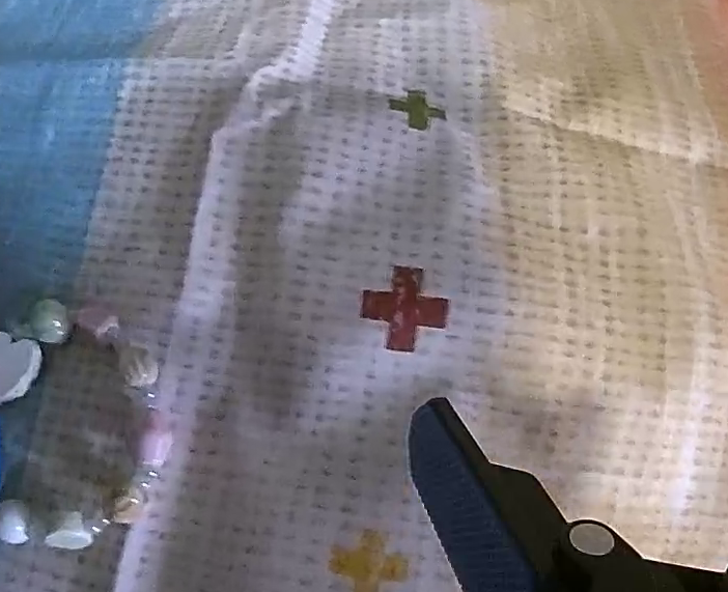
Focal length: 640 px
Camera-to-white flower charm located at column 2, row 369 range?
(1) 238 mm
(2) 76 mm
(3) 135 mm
3
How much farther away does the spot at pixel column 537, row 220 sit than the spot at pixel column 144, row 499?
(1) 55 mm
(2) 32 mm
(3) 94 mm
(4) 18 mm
2
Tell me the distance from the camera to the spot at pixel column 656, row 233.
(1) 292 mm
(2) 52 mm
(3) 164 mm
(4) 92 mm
3
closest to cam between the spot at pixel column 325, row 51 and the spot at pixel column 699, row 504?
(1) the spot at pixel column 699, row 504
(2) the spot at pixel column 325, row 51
1
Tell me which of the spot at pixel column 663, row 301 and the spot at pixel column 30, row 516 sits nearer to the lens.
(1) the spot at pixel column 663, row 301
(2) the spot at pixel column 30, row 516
2
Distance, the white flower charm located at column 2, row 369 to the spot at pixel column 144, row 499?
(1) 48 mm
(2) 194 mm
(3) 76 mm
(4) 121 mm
1
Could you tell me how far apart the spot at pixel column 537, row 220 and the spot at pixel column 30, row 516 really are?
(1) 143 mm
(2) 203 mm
1
